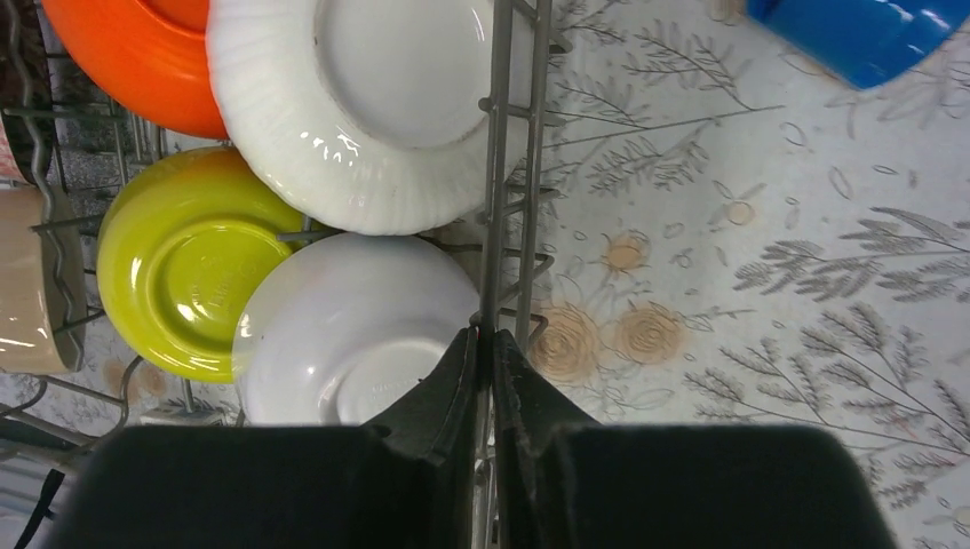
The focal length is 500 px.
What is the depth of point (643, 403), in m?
0.229
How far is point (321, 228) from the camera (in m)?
0.190
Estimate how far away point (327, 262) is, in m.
0.172
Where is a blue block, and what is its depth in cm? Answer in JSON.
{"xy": [880, 36], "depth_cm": 14.1}
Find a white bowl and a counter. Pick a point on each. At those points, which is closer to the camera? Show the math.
White bowl: pixel (344, 344), depth ≈ 16.3 cm
Counter: pixel (744, 344), depth ≈ 20.7 cm
Compare the depths: 16.3 < 20.7
Closer: white bowl
